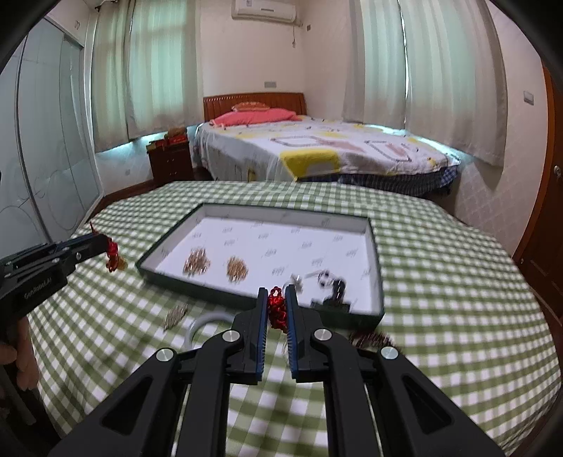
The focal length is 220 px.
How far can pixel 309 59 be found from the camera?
2064 mm

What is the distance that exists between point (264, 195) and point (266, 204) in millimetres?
39

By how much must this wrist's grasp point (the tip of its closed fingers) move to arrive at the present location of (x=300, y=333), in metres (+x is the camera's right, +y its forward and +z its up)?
(0.009, -0.050, 0.000)

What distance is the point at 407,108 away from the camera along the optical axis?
1.285 metres

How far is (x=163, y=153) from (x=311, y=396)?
2314 mm

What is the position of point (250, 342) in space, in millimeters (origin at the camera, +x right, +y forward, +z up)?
(-9, 75, -38)

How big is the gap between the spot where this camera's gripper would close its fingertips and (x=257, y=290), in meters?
0.147

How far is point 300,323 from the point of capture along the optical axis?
85 millimetres

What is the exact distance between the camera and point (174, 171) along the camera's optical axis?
2024 mm

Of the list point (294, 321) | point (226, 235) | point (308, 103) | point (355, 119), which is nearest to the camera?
point (294, 321)

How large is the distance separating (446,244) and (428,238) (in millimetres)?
44

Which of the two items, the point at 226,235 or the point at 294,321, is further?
the point at 226,235

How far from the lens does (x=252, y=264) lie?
0.314m

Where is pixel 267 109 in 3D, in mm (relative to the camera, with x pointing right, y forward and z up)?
(-86, 2056, 1443)

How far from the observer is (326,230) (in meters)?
0.379

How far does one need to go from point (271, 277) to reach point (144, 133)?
2442mm

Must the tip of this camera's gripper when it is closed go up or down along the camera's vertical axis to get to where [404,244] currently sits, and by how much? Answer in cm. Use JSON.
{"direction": "up", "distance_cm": 3.1}

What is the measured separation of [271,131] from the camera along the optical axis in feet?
3.873

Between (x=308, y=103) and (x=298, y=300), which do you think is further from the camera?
(x=308, y=103)

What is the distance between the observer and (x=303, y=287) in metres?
0.273

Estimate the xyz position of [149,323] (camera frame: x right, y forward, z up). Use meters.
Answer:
(-0.159, 0.225, -0.105)

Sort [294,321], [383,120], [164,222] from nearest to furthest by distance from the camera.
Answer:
[294,321] < [164,222] < [383,120]

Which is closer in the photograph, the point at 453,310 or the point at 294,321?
the point at 294,321

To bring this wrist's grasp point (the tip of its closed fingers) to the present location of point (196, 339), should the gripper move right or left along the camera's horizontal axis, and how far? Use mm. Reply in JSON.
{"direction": "left", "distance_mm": 88}

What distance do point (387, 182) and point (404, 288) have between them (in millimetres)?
740

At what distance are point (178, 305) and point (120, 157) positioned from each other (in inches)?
101.99

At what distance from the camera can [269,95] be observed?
2310 millimetres
